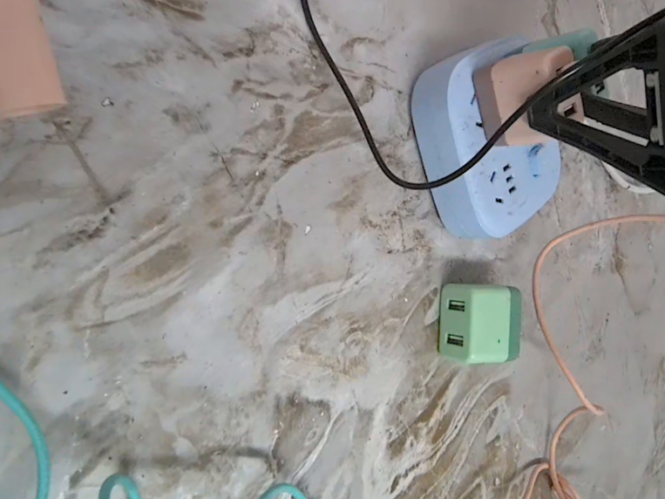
Let's figure out how wide the green cube is. Answer in millimetres. Digits only.

51

From this vantage point, how far off is the green cube? Answer in millimetres. Digits only.

322

